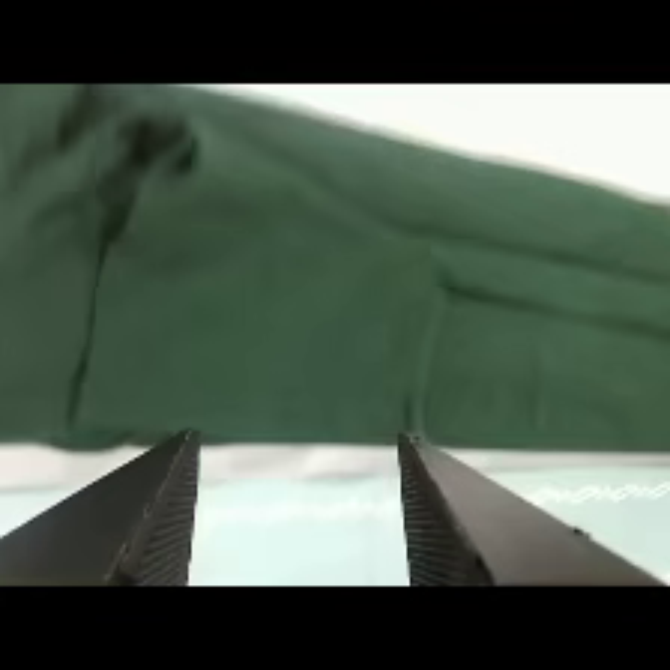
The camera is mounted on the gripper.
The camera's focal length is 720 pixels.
<question>Tell me the distance from the camera to the surface at x=52, y=441. I need it in cm. Answer in JSON.</question>
<answer>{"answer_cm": 31.5}</answer>
<question>How far does the surface at x=366, y=495 sit from the surface at x=662, y=171 (cm)? Answer in JSON.</question>
<answer>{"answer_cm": 30.6}</answer>
<question>What's the camera depth reading for the surface at x=366, y=495 (cm)? Answer in JSON.</question>
<answer>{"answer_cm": 37.8}</answer>
<question>For the log: distance between the surface at x=524, y=121 and the surface at x=166, y=285 (cm)? Answer in JSON.</question>
<answer>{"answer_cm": 24.7}</answer>
<question>Could you check which is nearer to the camera, the surface at x=426, y=174 or the surface at x=151, y=408? Answer in JSON.</question>
<answer>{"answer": "surface at x=151, y=408"}</answer>
<question>How far is the surface at x=662, y=171 from me, looking through this camera (cm)? Answer in JSON.</question>
<answer>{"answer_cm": 48.6}</answer>
<question>Is the surface at x=524, y=121 in excess of 95 centimeters from the lens? Answer in JSON.</question>
<answer>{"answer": false}</answer>
